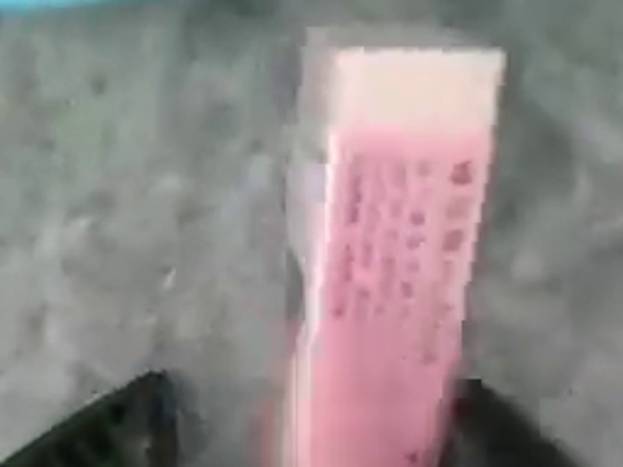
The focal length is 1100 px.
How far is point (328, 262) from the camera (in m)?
0.110
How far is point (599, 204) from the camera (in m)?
0.126
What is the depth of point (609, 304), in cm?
13.0
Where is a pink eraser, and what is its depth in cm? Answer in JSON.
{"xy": [375, 316], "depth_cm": 11.3}
